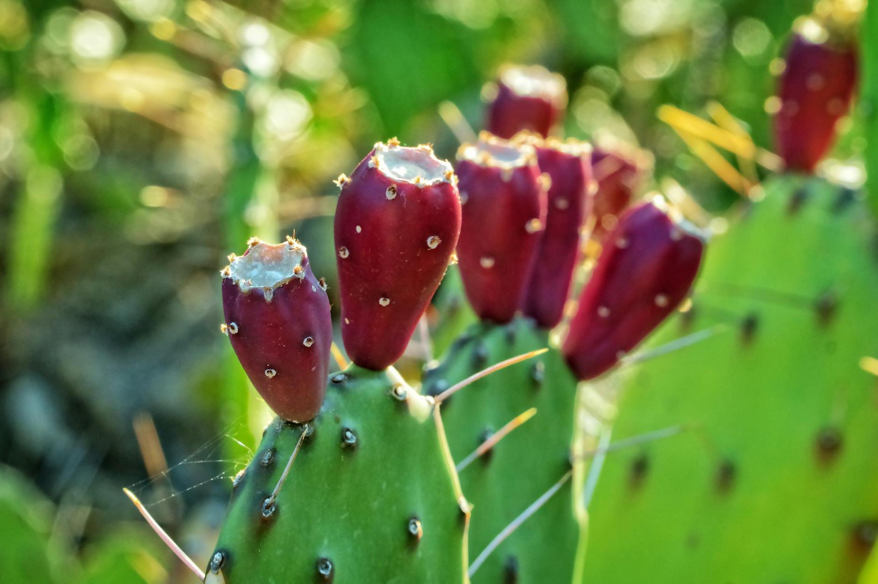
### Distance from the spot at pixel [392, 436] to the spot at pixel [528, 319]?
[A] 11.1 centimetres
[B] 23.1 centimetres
[A]

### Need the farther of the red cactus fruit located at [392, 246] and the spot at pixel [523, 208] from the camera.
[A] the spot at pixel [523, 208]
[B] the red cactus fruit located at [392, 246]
[A]

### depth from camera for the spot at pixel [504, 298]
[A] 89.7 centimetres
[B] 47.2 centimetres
[B]

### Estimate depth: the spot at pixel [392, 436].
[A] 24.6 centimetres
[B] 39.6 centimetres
[B]

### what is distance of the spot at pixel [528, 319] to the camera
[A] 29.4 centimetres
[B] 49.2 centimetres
[B]

